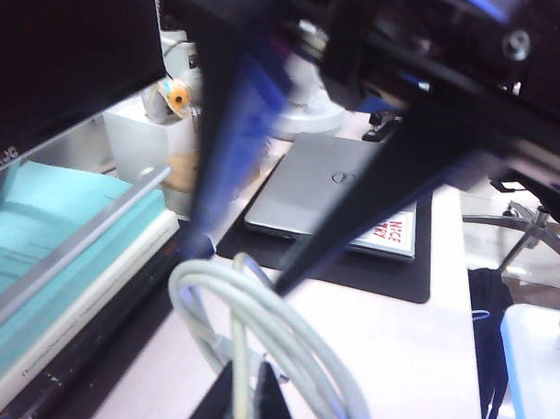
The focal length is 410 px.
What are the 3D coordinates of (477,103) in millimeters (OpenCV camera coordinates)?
(47, -25, 99)

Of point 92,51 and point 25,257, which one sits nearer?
point 25,257

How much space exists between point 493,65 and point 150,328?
400 mm

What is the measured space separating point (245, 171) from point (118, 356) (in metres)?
0.31

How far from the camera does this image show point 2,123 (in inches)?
13.27

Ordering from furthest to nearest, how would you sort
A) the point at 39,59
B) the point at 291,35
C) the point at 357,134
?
the point at 357,134 → the point at 39,59 → the point at 291,35

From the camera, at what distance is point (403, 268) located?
52.0 cm

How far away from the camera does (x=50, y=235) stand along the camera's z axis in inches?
15.83

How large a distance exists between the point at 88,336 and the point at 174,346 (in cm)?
8.3

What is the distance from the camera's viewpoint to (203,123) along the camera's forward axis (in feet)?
0.42

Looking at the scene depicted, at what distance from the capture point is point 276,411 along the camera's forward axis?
78 mm

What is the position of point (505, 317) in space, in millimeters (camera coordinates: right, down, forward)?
(257, 124, 472)

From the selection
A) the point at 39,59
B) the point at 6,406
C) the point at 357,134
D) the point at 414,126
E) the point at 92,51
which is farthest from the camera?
the point at 357,134

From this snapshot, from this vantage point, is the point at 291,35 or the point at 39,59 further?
the point at 39,59

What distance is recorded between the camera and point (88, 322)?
1.242ft

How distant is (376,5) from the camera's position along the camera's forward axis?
0.11 metres

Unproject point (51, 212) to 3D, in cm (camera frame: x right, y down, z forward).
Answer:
(-23.2, 0.3, 43.1)

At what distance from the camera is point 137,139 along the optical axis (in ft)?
1.98

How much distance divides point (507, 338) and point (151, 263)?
0.39m

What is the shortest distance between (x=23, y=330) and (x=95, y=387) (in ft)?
0.26

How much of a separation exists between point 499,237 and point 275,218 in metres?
1.60

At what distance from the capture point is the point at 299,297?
477 millimetres

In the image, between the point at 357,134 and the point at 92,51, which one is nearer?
the point at 92,51
